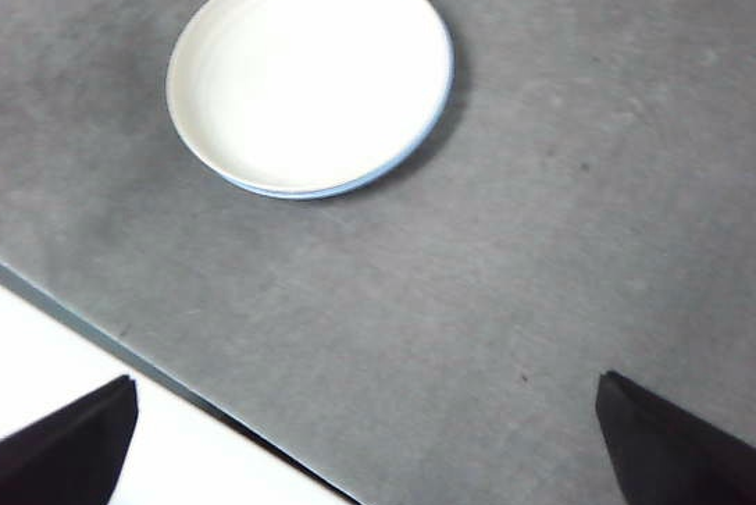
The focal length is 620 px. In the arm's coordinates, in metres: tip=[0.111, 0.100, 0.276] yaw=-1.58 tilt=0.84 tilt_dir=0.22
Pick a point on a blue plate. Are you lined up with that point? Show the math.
Blue plate: pixel (427, 121)
Spot straight below the gripper: (477, 492)
Offset right in the picture ≈ -0.015 m
Offset up in the picture ≈ 0.229 m
Picture right, in the arm's axes = (cos(yaw), sin(yaw)) = (cos(-1.58), sin(-1.58)) = (-0.009, -1.000)
Picture up, in the arm's axes = (-sin(yaw), cos(yaw)) = (1.000, -0.009)
Move = offset right × picture right + offset up × picture up = -0.015 × (-0.009, -1.000) + 0.229 × (1.000, -0.009) = (0.229, 0.013) m
Goal = tip + move = (0.111, 0.100) + (0.229, 0.013) = (0.340, 0.113) m
Distance to move = √(0.229² + 0.013²) = 0.229 m
Lined up (within 0.02 m)? 0.229 ≥ 0.02, so no
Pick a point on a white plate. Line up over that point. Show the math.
White plate: pixel (307, 70)
Spot straight below the gripper: (477, 492)
Offset right in the picture ≈ -0.106 m
Offset up in the picture ≈ 0.298 m
Picture right, in the arm's axes = (cos(yaw), sin(yaw)) = (cos(-1.58), sin(-1.58)) = (-0.009, -1.000)
Picture up, in the arm's axes = (-sin(yaw), cos(yaw)) = (1.000, -0.009)
Move = offset right × picture right + offset up × picture up = -0.106 × (-0.009, -1.000) + 0.298 × (1.000, -0.009) = (0.299, 0.103) m
Goal = tip + move = (0.111, 0.100) + (0.299, 0.103) = (0.410, 0.203) m
Distance to move = √(0.299² + 0.103²) = 0.316 m
Lined up to begin with (within 0.02 m)? 0.316 ≥ 0.02, so no
